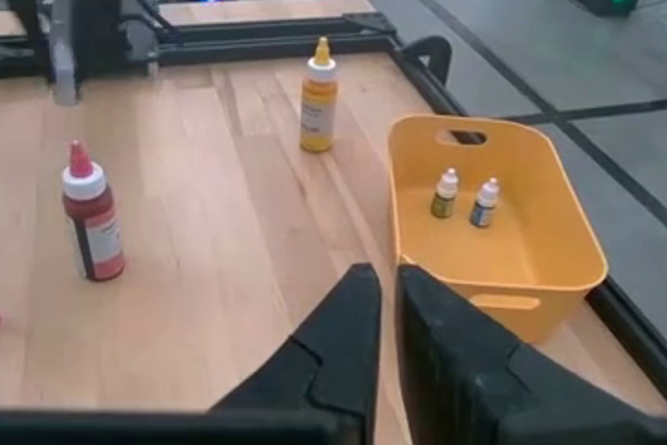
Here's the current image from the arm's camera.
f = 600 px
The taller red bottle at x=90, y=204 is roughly 0.03 metres across.
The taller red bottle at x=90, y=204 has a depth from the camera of 0.42 metres.
